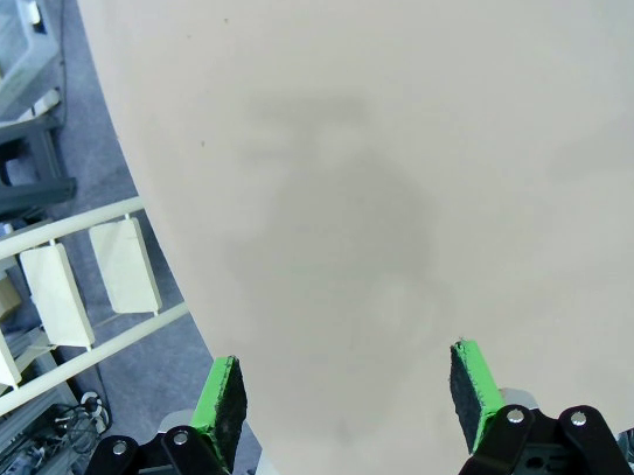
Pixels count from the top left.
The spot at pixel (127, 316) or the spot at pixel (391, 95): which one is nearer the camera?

the spot at pixel (391, 95)

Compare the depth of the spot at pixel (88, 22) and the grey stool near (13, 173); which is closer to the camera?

the spot at pixel (88, 22)

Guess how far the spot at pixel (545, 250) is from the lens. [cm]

roughly 27.7 cm

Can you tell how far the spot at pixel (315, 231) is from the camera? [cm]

roughly 31.3 cm

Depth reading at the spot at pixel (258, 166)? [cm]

roughly 30.9 cm

